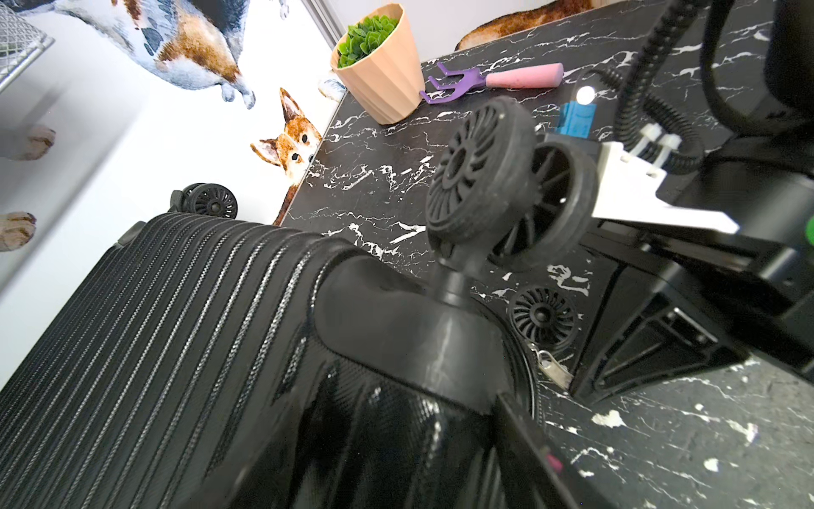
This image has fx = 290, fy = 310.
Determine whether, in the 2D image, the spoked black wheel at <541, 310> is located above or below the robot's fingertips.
above
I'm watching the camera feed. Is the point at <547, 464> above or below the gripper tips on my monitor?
below
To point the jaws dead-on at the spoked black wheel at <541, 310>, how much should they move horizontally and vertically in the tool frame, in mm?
134 millimeters right, then 82 millimeters down
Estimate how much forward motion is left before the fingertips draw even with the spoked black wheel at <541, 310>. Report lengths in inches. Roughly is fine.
approximately 6 inches
